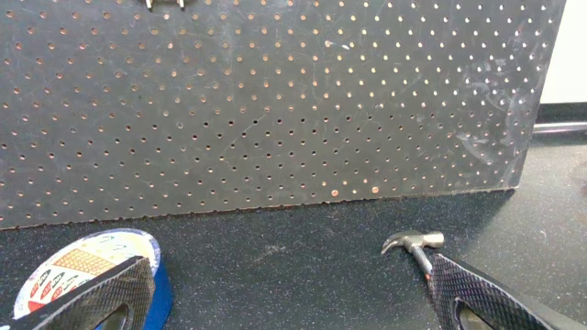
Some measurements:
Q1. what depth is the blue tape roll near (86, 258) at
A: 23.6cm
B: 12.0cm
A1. A

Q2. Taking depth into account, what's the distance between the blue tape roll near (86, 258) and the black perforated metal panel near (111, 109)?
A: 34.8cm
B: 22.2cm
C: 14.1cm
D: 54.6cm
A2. C

